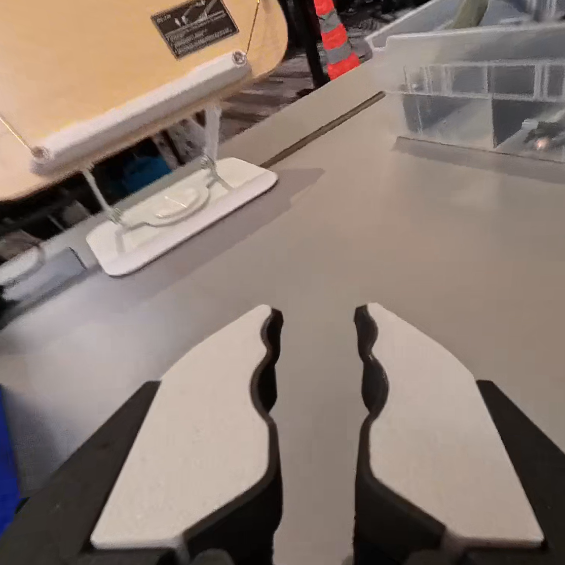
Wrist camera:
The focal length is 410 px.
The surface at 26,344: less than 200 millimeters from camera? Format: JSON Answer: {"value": false}
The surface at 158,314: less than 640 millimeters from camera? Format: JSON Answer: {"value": true}
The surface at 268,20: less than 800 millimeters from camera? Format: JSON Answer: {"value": true}
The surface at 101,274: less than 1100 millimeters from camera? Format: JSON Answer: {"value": true}
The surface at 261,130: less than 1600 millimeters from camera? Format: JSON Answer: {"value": true}
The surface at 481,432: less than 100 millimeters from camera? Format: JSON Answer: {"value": true}
